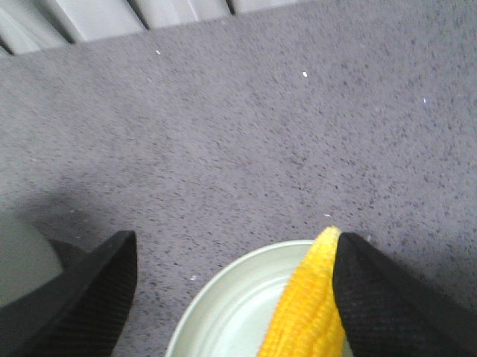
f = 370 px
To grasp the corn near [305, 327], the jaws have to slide right.
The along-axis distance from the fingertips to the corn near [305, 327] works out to 0.069 metres.
